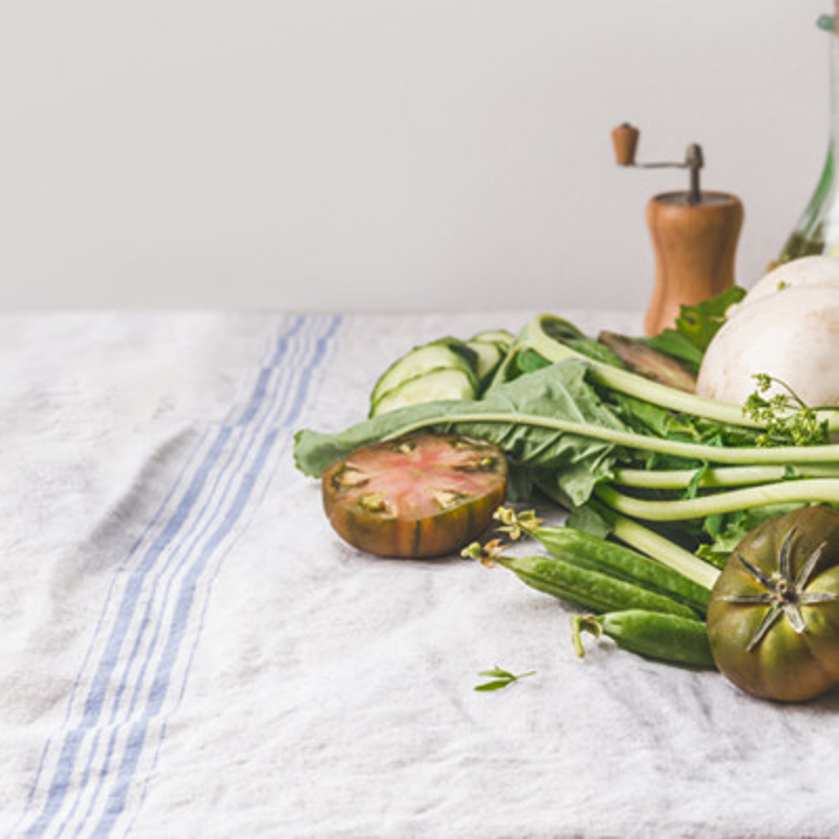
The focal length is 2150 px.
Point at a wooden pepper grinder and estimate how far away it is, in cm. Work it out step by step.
Position in the image: (684, 235)
Endpoints: (636, 128), (697, 300)
Span in the image = √((697 − 636)² + (300 − 128)²) = 182 px
Actual span ≈ 10.6 cm
Depth = focal length × actual span ÷ span in the image = 2150 × 10.6 ÷ 182 = 125.2 cm
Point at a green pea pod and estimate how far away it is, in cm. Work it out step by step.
Position in the image: (588, 586)
Endpoints: (498, 561), (695, 615)
Span in the image = √((695 − 498)² + (615 − 561)²) = 204 px
Actual span ≈ 8.4 cm
Depth = focal length × actual span ÷ span in the image = 2150 × 8.4 ÷ 204 = 88.5 cm
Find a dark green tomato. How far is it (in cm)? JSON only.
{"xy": [800, 607], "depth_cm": 80.0}
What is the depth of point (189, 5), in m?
1.474
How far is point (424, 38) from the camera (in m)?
1.469
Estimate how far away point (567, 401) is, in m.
0.989
